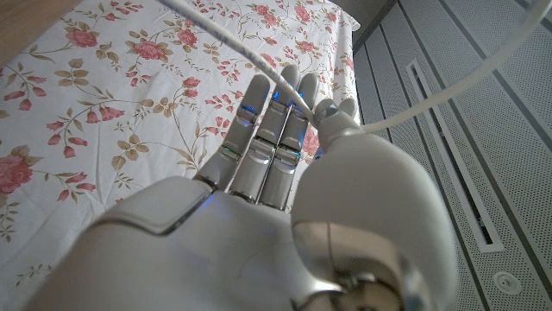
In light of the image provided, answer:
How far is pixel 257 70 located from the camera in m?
0.579

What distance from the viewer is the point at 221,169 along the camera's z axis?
10.3cm

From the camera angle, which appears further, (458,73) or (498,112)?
(458,73)

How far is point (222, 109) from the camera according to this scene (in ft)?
1.577

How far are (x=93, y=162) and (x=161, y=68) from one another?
242 millimetres

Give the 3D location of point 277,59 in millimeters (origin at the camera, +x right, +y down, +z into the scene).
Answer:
(-8, -315, 635)

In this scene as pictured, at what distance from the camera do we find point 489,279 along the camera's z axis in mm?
818

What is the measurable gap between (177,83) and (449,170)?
1323 mm

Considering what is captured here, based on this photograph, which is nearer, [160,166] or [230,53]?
[160,166]

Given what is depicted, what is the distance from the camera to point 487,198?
88.2cm

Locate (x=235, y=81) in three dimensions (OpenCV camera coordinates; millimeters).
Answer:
(-123, -206, 530)

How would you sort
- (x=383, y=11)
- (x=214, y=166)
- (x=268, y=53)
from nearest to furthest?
(x=214, y=166) → (x=268, y=53) → (x=383, y=11)

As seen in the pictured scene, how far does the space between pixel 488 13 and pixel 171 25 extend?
1.588m

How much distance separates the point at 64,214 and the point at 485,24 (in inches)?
71.45

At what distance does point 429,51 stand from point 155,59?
164.3cm

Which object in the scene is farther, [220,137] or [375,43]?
[375,43]

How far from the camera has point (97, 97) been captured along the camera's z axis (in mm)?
375

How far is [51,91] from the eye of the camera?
1.139ft

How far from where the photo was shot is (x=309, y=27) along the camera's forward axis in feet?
2.570

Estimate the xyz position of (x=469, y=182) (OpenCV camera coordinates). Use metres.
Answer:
(0.945, 0.094, 0.953)

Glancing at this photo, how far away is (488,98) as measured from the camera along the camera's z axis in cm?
96.0

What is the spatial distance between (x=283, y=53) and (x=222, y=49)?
0.208 meters

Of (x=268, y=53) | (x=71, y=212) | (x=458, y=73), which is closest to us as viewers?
(x=71, y=212)
